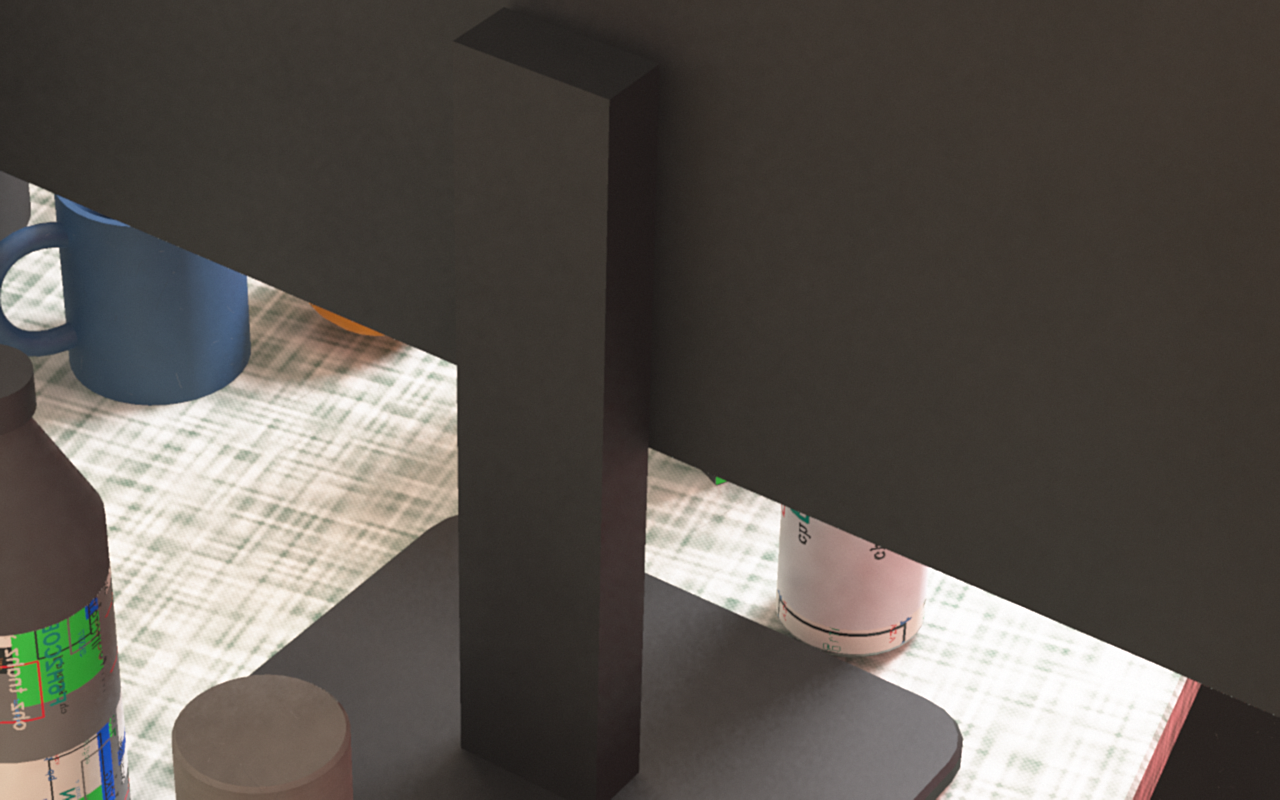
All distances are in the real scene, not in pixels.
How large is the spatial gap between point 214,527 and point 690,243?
0.313 meters

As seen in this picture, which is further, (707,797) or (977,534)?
(707,797)

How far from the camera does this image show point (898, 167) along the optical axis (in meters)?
0.947

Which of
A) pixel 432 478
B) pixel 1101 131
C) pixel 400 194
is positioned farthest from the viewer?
pixel 432 478

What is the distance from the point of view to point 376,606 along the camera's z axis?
120.3cm

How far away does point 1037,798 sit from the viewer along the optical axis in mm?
1145

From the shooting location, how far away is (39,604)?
3.372 ft

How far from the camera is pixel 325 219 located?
3.596 ft

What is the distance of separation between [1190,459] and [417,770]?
31.7 centimetres

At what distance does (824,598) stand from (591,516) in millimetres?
159

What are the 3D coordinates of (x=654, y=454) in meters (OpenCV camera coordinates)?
(0.005, 0.021, 1.296)

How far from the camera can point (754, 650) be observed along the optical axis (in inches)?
46.78

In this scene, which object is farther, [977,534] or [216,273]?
[216,273]

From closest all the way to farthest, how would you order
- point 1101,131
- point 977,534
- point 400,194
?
point 1101,131 → point 977,534 → point 400,194

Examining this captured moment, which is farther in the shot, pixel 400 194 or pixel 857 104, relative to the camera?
pixel 400 194

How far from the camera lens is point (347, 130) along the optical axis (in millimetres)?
1070

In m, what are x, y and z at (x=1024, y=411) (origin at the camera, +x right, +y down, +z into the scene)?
(0.108, 0.003, 0.964)

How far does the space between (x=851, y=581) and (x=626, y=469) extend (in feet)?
0.503

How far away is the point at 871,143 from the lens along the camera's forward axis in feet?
3.113

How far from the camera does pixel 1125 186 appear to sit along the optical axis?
0.905m

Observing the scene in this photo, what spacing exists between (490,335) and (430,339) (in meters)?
0.061

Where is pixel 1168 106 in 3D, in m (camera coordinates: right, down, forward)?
(0.136, -0.076, 0.885)

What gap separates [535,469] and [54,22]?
0.228 meters
